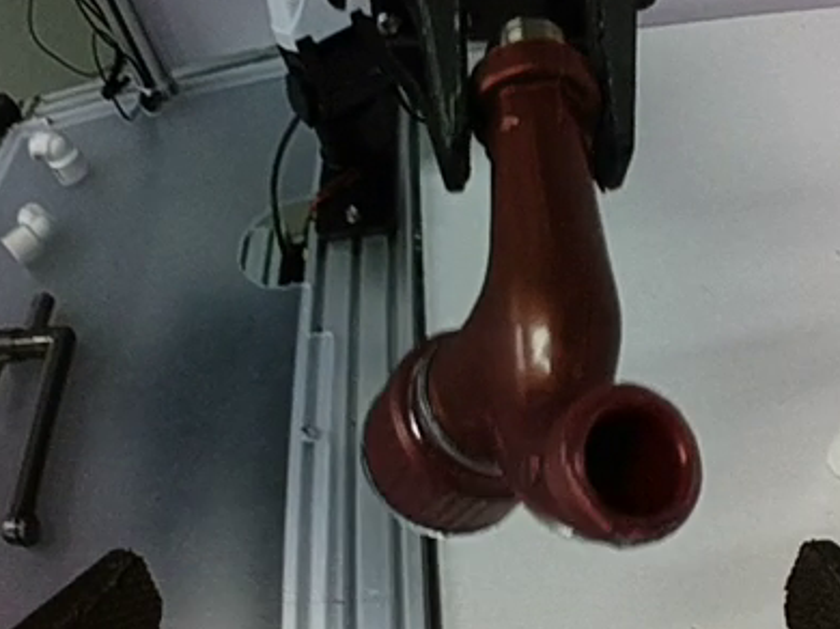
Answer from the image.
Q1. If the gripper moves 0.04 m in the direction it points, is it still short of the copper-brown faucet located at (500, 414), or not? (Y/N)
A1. N

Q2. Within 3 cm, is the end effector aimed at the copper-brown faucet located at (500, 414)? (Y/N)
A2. Y

